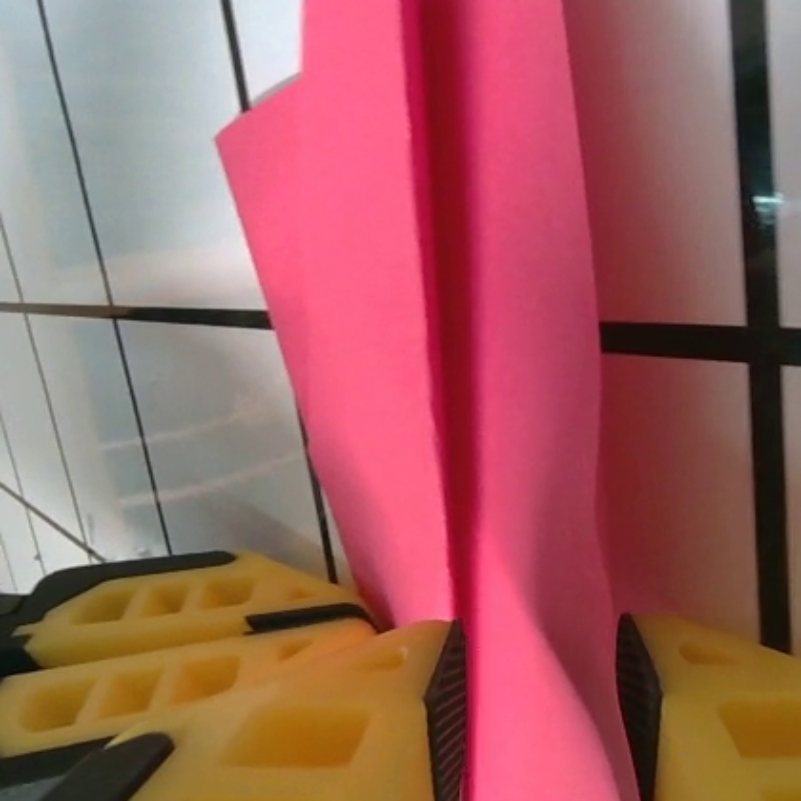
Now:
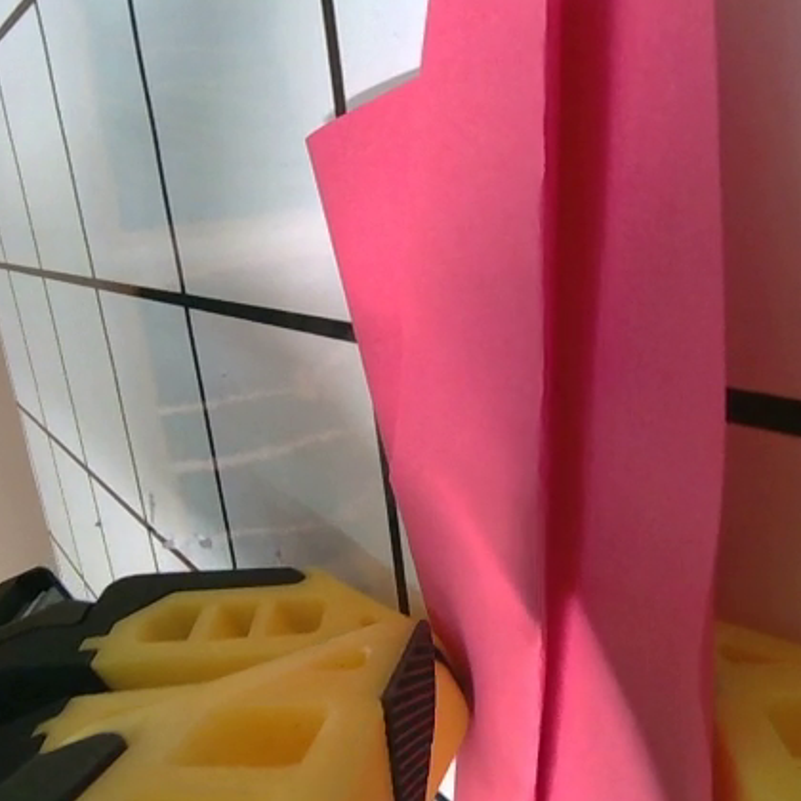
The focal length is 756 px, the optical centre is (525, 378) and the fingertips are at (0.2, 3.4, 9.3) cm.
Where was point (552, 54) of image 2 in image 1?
[411, 42]
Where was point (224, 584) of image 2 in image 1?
[155, 570]
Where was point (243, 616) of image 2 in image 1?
[175, 596]
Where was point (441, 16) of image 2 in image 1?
[314, 9]
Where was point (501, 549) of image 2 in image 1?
[410, 500]
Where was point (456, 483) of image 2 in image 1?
[365, 442]
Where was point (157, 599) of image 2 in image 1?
[89, 588]
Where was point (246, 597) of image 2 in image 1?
[178, 579]
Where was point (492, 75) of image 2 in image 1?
[360, 60]
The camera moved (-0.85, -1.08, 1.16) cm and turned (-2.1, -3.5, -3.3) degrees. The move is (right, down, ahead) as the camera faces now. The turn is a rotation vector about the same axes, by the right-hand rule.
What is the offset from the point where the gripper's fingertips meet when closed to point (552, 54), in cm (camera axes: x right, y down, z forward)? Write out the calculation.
Match in image 1: (411, 42)
Lens distortion: small
Corrected for the turn = (411, 42) rotated by (2.1, 3.5, 3.3) degrees = (477, 6)
Disparity in x = 477 − 552 = -75 px
Pixels from centre = 477 − 525 = -48 px
Depth = (focal length × move right − pixels from centre × move ahead) / disparity = (756 × (-0.85) − (-48) × 1.16) / (-75) = (-642.6 − (-55.68)) / (-75) = -586.92 / (-75) = 7.8 cm
Right of the camera = (x − centre x) × depth / focal length = (552 − 525) × 7.8 / 756 = 0.3 cm
Down from the camera = (y − centre y) × depth / focal length = (54 − 378) × 7.8 / 756 = -3.3 cm
Offset = (right, down, depth) − fingertips = (0.3, -3.3, 7.8) − (0.2, 3.4, 9.3) = (0.1, -6.7, -1.5) cm
If I closed now, would that point be between the fingertips? no
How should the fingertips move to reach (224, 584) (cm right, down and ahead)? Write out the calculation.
Match in image 1: (155, 570)
Lens distortion: small
Corrected for the turn = (155, 570) rotated by (2.1, 3.5, 3.3) degrees = (204, 516)
Disparity in y = 516 − 584 = -68 px
Pixels from centre = 516 − 378 = 138 px
Depth = (focal length × move down − pixels from centre × move ahead) / disparity = (756 × (-1.08) − 138 × 1.16) / (-68) = (-816.48 − 160.08) / (-68) = -976.56 / (-68) = 14.4 cm
Right of the camera = (x − centre x) × depth / focal length = (224 − 525) × 14.4 / 756 = -5.7 cm
Down from the camera = (y − centre y) × depth / focal length = (584 − 378) × 14.4 / 756 = 3.9 cm
Offset = (right, down, depth) − fingertips = (-5.7, 3.9, 14.4) − (0.2, 3.4, 9.3) = (-5.9, 0.5, 5.1) cm
If I closed now, would that point be between the fingertips? no
